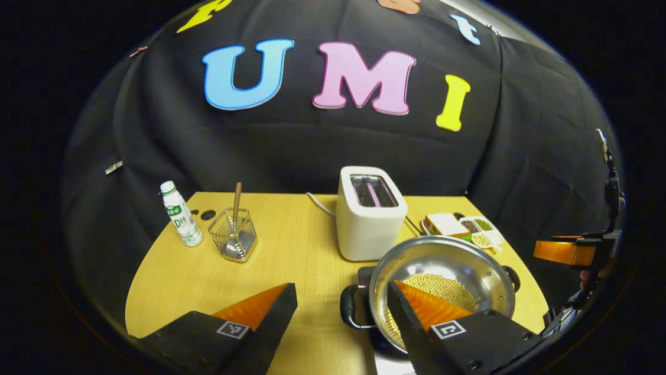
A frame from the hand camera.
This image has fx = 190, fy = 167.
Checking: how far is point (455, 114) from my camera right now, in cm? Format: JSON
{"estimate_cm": 64.6}
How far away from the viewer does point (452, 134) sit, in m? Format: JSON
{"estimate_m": 0.694}
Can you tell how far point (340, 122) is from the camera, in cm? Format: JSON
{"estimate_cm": 64.6}
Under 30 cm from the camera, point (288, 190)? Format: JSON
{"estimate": false}
